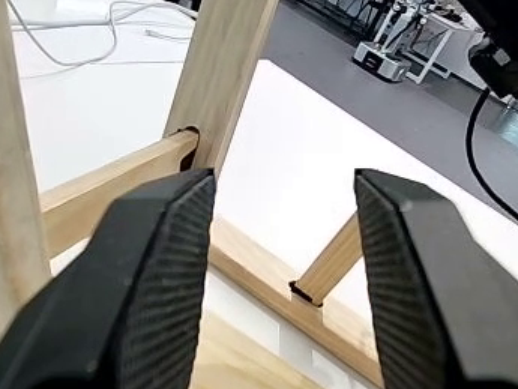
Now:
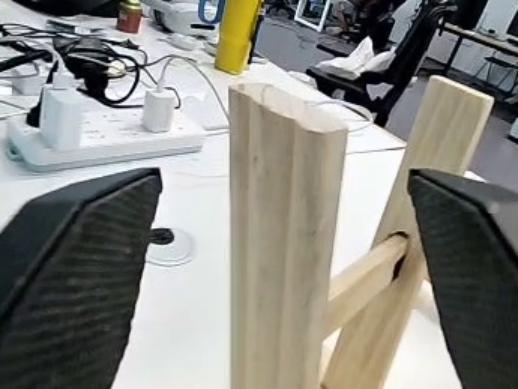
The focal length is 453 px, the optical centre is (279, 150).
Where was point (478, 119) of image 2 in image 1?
[265, 1]
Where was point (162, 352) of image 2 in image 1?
out of view
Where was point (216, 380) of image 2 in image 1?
out of view
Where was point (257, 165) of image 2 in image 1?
out of view
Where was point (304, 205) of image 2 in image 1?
out of view
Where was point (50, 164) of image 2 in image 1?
out of view
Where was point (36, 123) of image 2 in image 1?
out of view
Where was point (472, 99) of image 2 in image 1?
out of view
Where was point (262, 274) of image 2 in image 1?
out of view
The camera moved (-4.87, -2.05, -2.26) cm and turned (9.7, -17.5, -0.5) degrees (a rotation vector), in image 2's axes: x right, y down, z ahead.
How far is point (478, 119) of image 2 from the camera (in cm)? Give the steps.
In image 1: (265, 1)
Lens distortion: small
Without the rotation = (265, 1) rotated by (-9.7, 17.5, 0.5) degrees = (406, 79)
Disparity in x = 406 − 478 = -72 px
Pixels from centre = 406 − 279 = 127 px
Depth = (focal length × move right − pixels from centre × move ahead) / disparity = (453 × (-4.87) − 127 × (-2.26)) / (-72) = (-2206.11 − (-287.02)) / (-72) = -1919.09 / (-72) = 26.7 cm
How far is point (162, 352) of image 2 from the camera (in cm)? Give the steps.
In image 1: out of view, so can't triangulate
Depth ≈ 32.5 cm
